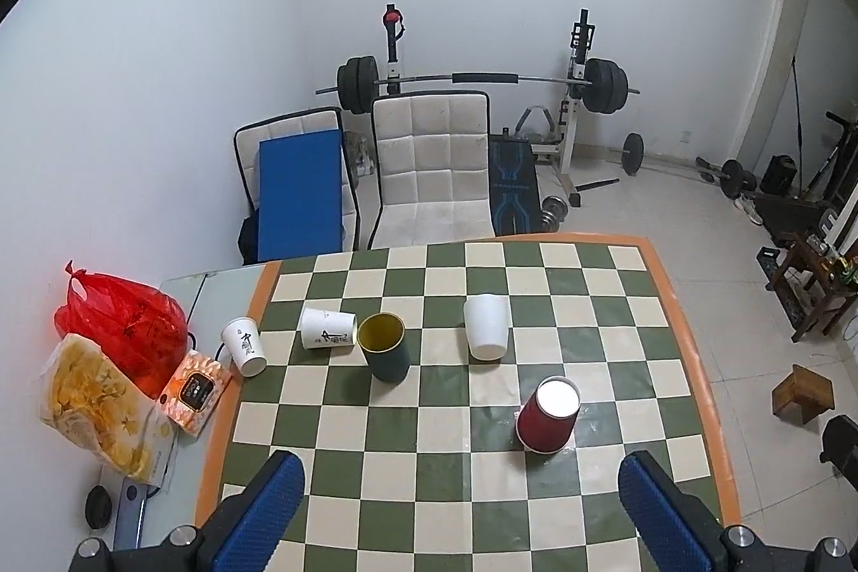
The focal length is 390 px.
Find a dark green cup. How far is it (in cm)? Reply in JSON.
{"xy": [380, 334], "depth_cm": 58.3}
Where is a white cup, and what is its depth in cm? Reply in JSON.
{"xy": [486, 314], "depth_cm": 61.4}
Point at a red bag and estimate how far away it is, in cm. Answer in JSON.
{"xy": [138, 325], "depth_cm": 53.7}
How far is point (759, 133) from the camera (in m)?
2.021
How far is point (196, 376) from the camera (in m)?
0.566
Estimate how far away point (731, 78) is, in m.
1.749
